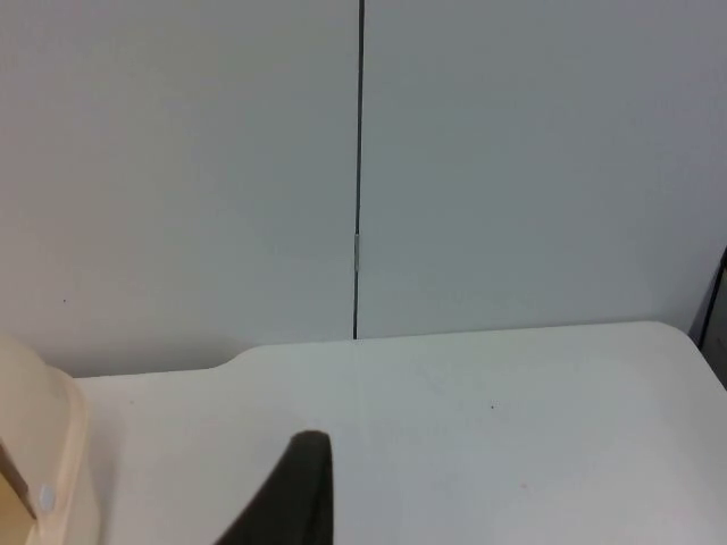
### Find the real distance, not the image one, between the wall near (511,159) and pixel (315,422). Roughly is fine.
The distance separating the wall near (511,159) and pixel (315,422) is roughly 31 centimetres.

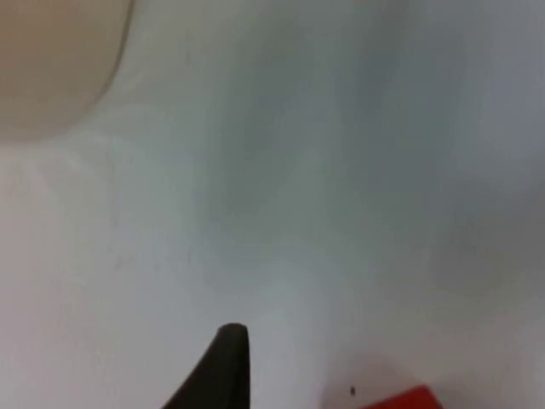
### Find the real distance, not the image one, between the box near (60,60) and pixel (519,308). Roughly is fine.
The distance separating the box near (60,60) and pixel (519,308) is roughly 21 centimetres.

